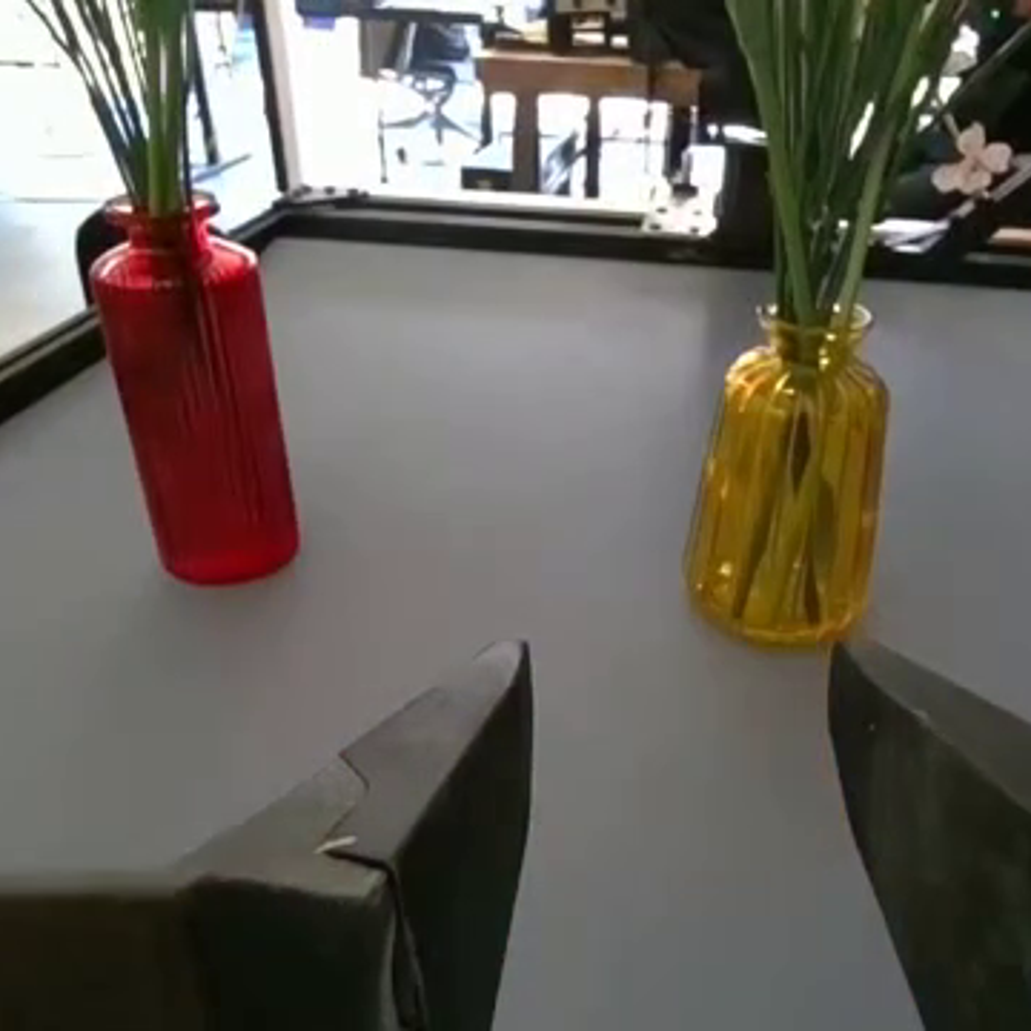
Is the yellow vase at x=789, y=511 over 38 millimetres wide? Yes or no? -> Yes
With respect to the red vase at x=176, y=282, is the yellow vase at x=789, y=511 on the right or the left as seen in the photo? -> Right
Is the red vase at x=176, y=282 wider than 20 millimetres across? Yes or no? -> Yes
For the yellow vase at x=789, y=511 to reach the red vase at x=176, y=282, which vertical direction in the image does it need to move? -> Up
